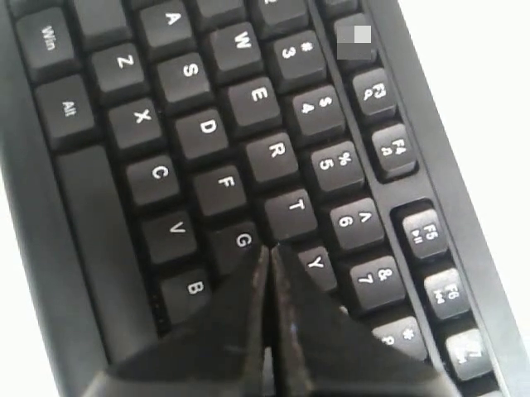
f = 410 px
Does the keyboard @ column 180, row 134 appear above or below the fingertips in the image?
In the image, the keyboard @ column 180, row 134 is above the fingertips.
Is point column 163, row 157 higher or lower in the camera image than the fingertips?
Point column 163, row 157 is higher in the camera image.
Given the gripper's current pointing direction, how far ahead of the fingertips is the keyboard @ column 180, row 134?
About 2.7 cm along the axis.
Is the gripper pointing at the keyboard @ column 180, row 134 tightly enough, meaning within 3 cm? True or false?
False
